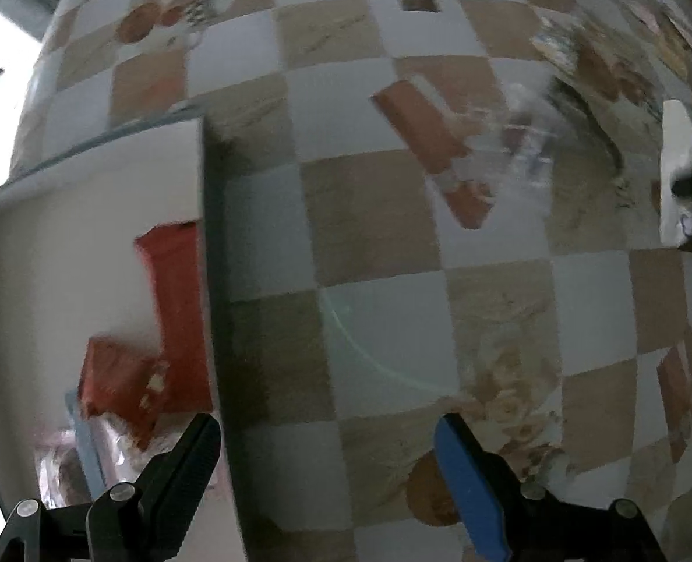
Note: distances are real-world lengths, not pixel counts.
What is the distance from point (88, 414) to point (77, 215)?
0.411ft

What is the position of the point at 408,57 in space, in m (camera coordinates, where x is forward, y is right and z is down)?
(0.190, 0.039, -0.140)

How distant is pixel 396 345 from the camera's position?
17.5cm

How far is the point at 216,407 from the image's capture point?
0.15 meters

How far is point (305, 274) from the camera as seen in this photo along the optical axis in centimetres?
17.9

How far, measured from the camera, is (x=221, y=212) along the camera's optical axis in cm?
18.2

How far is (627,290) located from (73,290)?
1.143ft

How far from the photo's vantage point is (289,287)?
0.584 feet

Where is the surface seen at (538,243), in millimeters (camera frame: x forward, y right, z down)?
(179, 107, -23)

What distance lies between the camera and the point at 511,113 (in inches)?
7.32

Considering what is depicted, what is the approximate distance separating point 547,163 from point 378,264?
122mm

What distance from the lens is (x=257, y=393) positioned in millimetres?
173

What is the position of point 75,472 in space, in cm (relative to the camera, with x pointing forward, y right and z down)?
(15.8, -17.6, 11.9)

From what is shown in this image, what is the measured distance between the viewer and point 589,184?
182 mm

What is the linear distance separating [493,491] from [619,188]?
0.22 m

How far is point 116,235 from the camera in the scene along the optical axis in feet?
0.59

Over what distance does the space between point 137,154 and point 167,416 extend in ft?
0.50

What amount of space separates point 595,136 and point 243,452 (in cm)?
29.5
